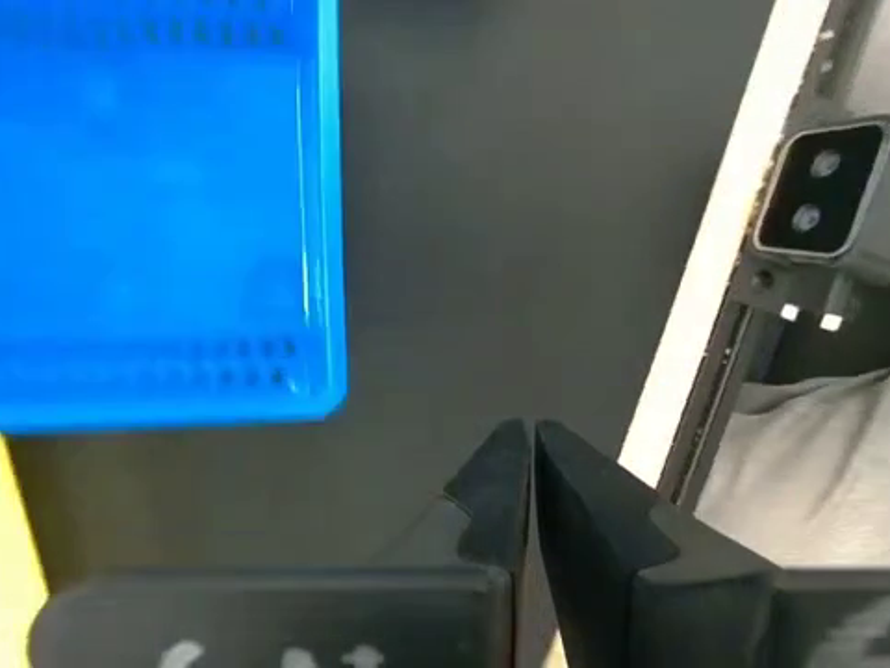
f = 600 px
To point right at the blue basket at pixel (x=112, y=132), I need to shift 127 millimetres to the left and 52 millimetres up.
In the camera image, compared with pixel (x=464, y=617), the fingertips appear higher.
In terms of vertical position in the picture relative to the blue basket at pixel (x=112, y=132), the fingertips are further down.
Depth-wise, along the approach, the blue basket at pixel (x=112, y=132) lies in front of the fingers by 104 millimetres.
